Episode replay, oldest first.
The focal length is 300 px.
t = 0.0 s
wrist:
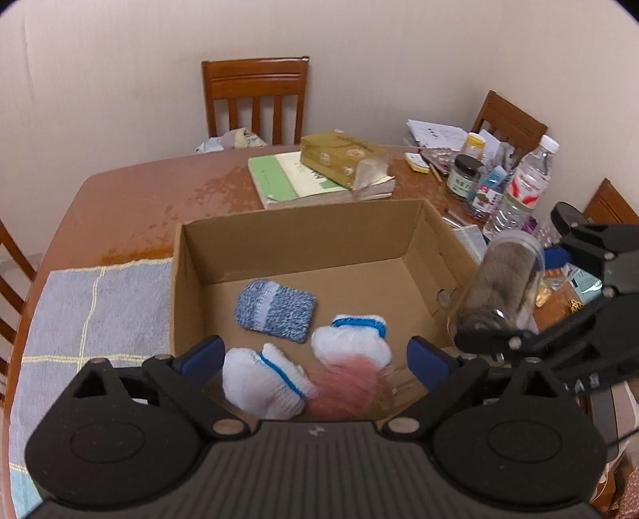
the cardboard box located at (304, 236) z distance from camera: 33.5 cm
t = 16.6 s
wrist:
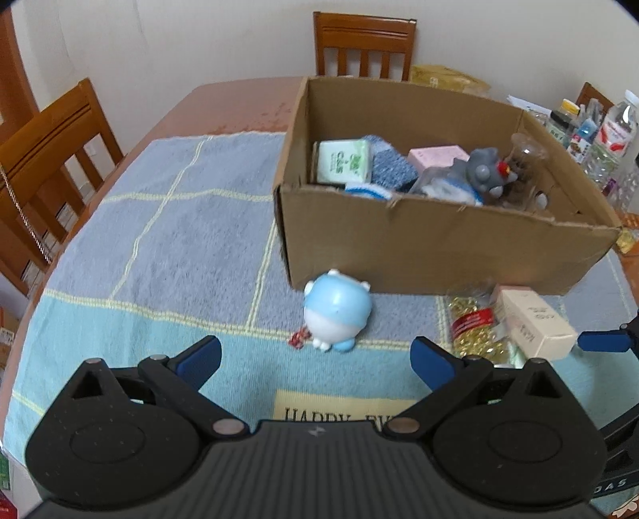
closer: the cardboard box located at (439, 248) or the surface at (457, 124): The cardboard box located at (439, 248)
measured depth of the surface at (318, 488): 4.2 cm
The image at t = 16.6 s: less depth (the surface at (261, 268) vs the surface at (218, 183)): The surface at (261, 268)
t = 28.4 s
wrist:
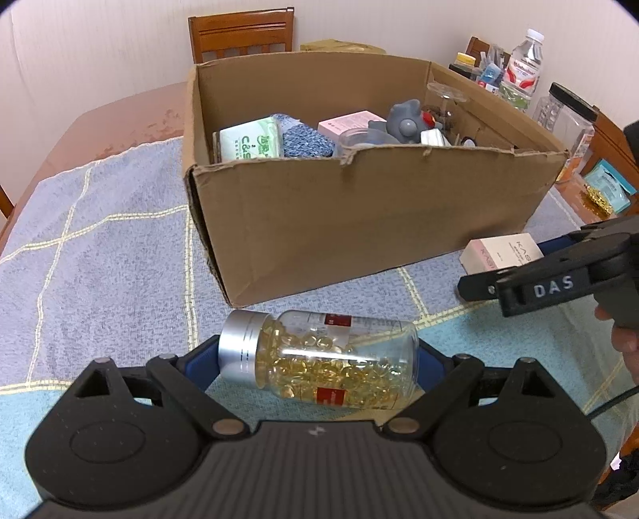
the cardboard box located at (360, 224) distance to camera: 15.3 cm
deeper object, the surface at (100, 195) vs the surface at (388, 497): The surface at (100, 195)
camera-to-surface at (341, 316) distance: 13.6 cm
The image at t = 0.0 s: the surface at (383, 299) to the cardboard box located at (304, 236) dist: 12.9 cm
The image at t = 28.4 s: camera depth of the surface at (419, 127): 24.4 cm
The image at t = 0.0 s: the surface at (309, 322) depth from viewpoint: 31.1 cm
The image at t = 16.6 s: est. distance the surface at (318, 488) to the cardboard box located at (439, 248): 16.8 cm
